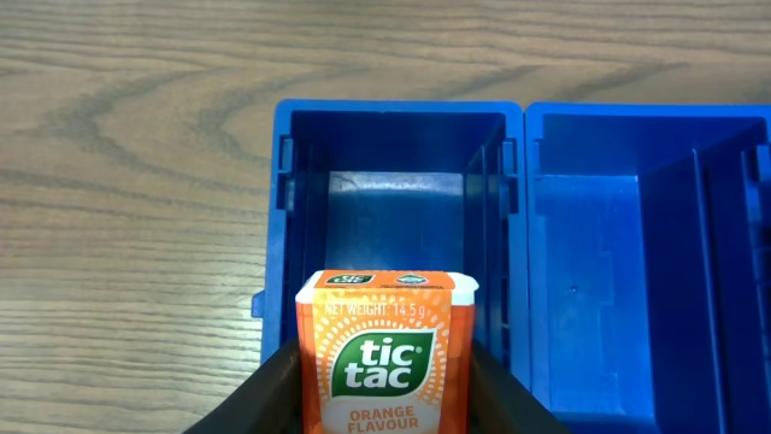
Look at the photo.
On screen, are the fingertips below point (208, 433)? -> No.
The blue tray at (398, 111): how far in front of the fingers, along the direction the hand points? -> 8.7cm.
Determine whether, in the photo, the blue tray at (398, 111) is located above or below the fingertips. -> Above.
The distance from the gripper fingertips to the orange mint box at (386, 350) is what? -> 2.5cm.
